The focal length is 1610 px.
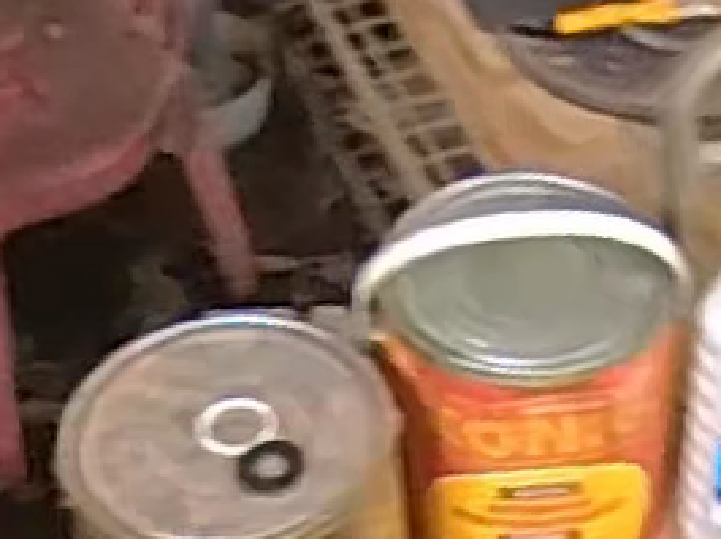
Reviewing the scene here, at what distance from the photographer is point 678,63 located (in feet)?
3.33

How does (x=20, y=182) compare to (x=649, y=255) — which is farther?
(x=20, y=182)

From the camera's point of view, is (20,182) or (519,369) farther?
(20,182)

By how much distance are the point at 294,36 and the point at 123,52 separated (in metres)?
0.42

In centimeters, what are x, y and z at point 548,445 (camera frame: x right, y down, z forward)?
(10.2, 9.5, 86.3)

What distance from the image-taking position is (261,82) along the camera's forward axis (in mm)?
2693

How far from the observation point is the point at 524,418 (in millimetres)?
850

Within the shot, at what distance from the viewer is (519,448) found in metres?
0.86

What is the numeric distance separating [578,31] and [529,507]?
37.8cm

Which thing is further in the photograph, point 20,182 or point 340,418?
point 20,182

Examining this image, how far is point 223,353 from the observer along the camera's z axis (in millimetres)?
863

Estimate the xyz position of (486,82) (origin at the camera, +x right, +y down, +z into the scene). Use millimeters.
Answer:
(115, -170, 1475)

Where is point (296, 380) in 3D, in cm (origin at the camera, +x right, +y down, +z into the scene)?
(-3.3, 5.8, 84.0)

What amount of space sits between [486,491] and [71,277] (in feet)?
4.72

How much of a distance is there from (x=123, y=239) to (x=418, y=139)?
47.6cm

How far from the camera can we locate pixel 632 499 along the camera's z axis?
91.6 centimetres

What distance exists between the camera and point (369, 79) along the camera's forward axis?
219.2 centimetres

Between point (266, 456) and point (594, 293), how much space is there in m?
0.22

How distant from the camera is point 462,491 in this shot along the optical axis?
902 millimetres

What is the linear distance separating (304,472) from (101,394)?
12.1cm

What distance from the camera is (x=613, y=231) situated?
2.901 ft
